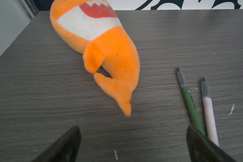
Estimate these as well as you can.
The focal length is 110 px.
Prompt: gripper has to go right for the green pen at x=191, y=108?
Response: Yes

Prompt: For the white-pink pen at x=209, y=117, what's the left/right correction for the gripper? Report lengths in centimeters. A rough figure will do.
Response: Right: 11cm

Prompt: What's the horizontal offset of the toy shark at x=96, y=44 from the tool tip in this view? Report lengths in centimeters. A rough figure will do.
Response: Left: 5cm

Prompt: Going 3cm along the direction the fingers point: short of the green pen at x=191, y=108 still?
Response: Yes

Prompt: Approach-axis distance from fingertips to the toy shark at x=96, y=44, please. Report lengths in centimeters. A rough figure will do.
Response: Around 11cm

